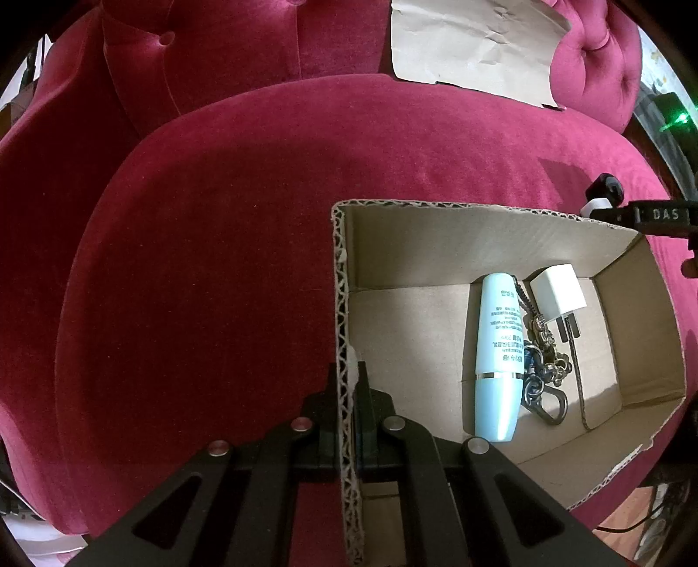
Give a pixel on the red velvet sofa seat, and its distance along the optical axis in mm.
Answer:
(217,262), 157 mm

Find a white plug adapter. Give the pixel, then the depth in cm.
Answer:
(559, 294), 12.3 cm

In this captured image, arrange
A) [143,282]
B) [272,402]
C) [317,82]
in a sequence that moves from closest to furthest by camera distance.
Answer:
1. [272,402]
2. [143,282]
3. [317,82]

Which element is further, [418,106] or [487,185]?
[418,106]

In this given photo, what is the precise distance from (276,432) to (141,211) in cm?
23.2

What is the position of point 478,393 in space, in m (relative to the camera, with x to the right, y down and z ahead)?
(0.063, 0.045, 0.114)

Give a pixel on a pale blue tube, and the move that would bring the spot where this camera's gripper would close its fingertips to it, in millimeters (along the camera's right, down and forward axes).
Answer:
[499, 356], offset (72, -8, -19)

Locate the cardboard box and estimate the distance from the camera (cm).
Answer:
(480,231), 10.1 cm

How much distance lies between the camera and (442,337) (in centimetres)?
13.8

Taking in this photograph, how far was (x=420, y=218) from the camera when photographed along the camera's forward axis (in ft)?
0.311

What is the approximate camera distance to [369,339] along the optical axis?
13.8 cm

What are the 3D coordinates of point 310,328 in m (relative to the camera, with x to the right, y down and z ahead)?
(-0.020, 0.015, 0.140)

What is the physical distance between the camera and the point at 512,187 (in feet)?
0.589

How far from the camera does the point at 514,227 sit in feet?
0.321

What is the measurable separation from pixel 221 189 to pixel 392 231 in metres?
0.154

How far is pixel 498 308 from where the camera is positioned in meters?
0.121

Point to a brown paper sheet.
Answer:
(475, 40)

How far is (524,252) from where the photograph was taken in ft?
0.379

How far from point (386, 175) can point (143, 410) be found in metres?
0.232

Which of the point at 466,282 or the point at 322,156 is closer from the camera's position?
the point at 466,282

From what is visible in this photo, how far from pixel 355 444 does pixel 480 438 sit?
0.127 ft

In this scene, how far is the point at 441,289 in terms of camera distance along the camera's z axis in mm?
147
